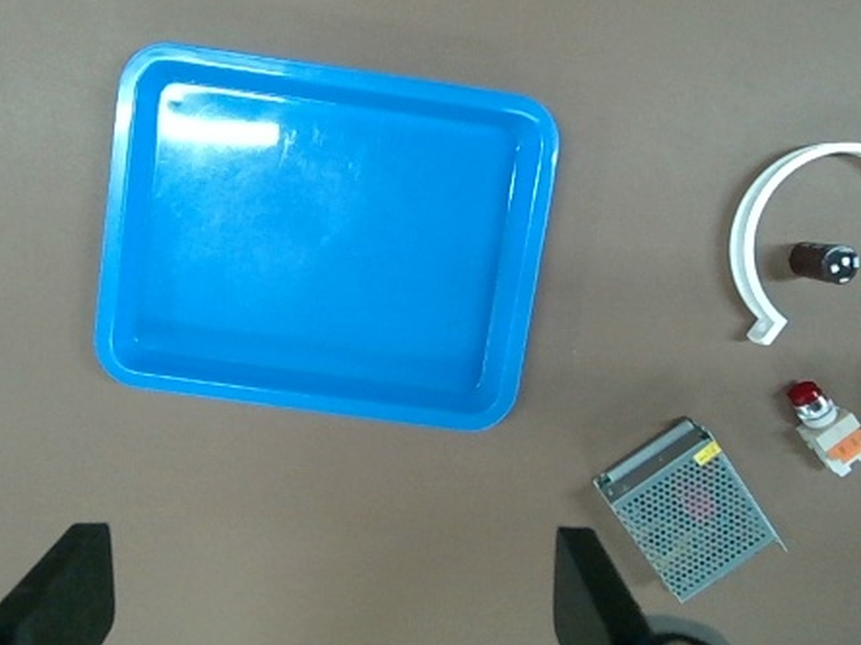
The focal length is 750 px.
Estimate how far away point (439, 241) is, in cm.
60.6
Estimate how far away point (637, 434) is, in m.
0.635
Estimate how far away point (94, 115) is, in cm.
58.3
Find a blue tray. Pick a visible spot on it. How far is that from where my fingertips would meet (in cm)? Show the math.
Where the fingertips would meet: at (333, 567), depth ≈ 16.4 cm
Blue tray: at (324, 237), depth ≈ 60.2 cm
Forward = object depth - fingertip depth = 60.2 - 16.4 = 43.8 cm
Right of the fingertips ≈ -3.4 cm
Down from the fingertips ≈ -9.9 cm
Total distance = √(forward² + right² + down²) = √(43.8² + (-3.4)² + (-9.9)²) = 45.0 cm
